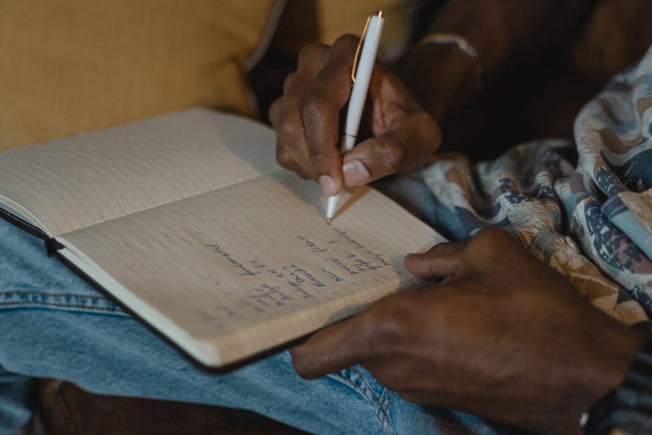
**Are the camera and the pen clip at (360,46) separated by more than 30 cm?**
yes

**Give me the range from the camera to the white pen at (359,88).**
54.9 cm

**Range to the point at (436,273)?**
48.3 cm

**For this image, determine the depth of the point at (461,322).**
43.7 cm

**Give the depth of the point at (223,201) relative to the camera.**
53.8 cm

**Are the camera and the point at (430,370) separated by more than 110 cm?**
no

